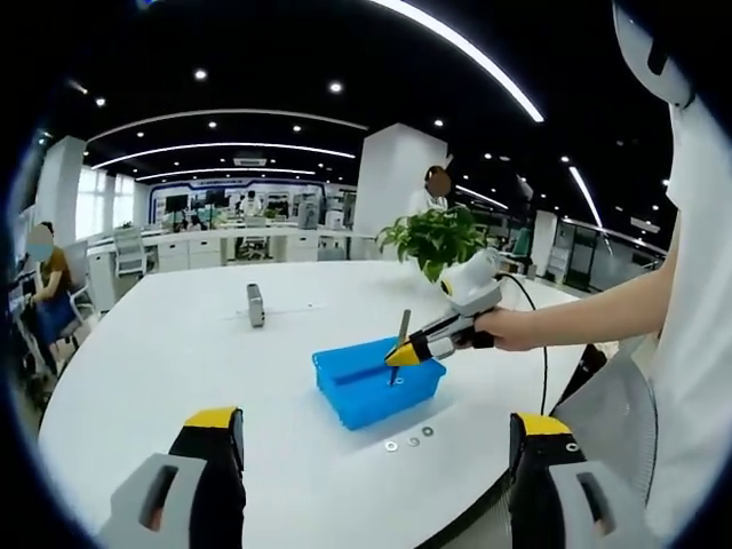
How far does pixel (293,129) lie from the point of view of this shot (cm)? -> 331 cm.
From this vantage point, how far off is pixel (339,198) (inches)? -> 198 in.
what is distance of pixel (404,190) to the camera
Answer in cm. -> 288 cm.
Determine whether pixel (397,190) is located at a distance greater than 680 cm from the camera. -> No.
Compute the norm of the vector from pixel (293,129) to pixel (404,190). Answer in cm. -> 246 cm.
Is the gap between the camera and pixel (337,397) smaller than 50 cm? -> Yes.
